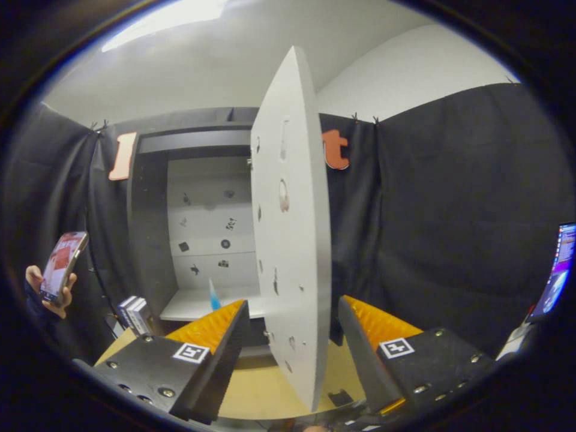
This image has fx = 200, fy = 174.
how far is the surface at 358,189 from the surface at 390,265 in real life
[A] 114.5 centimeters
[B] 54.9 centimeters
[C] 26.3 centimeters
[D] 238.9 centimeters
[B]
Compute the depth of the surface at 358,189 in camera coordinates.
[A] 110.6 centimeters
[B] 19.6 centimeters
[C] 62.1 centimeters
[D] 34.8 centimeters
[A]
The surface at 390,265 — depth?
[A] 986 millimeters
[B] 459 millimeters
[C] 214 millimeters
[A]
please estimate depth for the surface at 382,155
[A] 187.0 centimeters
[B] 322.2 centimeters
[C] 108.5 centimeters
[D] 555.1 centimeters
[C]
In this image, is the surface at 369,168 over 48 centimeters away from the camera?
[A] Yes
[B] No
[A]
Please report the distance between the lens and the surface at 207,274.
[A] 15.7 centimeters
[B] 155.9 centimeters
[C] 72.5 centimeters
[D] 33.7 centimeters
[C]
